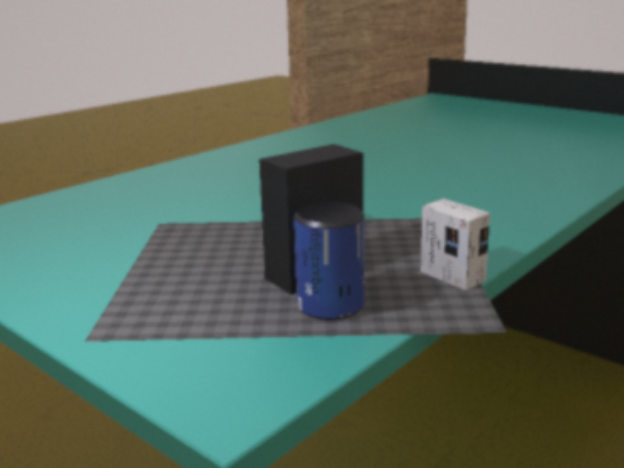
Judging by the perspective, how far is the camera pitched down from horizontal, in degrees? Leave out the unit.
21

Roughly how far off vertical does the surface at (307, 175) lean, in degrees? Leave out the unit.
1

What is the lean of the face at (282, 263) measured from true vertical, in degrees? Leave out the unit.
0

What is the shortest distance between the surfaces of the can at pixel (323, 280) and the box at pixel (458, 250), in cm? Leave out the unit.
10.2

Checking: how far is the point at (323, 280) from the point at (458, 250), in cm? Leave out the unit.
17.2

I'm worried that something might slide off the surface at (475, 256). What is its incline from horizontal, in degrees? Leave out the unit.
90

